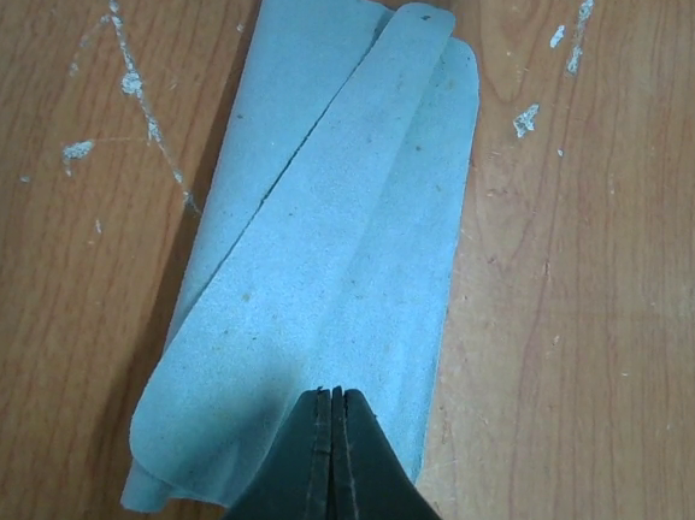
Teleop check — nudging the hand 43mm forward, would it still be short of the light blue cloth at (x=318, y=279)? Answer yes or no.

No.

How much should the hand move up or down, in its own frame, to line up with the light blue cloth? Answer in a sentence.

The TCP, moving up or down in the tool frame to center on the light blue cloth, needs to go 19mm up.

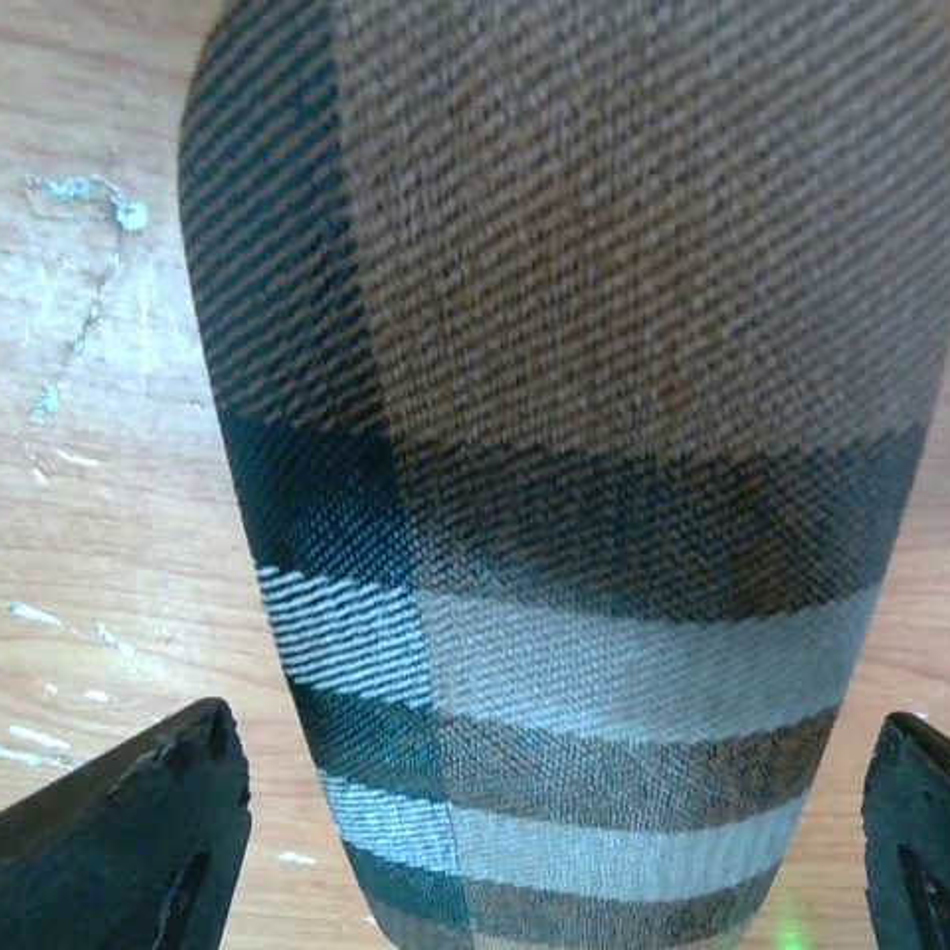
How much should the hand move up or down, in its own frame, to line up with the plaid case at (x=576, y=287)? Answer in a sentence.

The TCP, moving up or down in the tool frame to center on the plaid case, needs to go 60mm up.

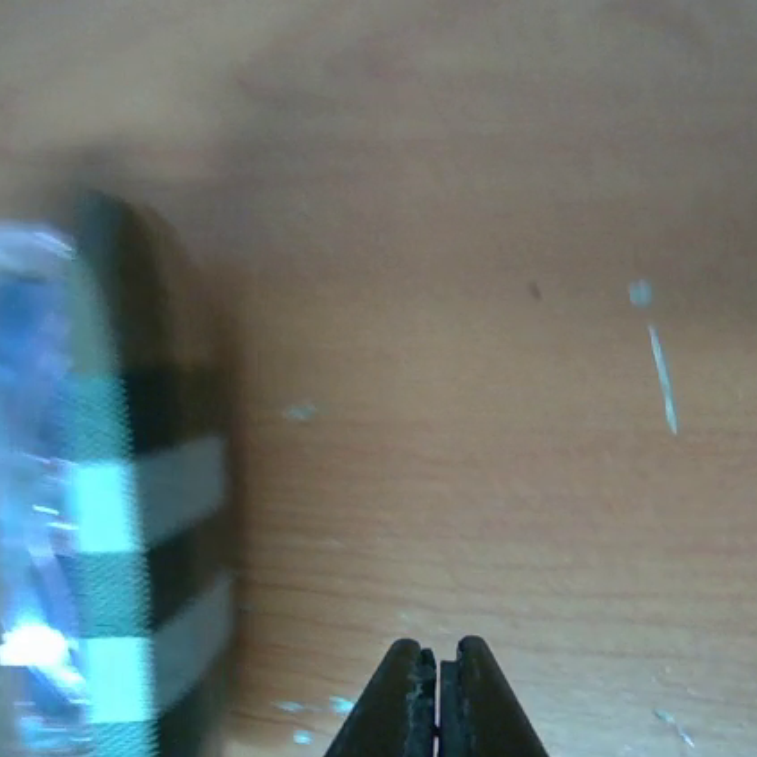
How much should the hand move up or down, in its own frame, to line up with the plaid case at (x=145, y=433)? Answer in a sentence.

The TCP, moving up or down in the tool frame to center on the plaid case, needs to go 10mm up.

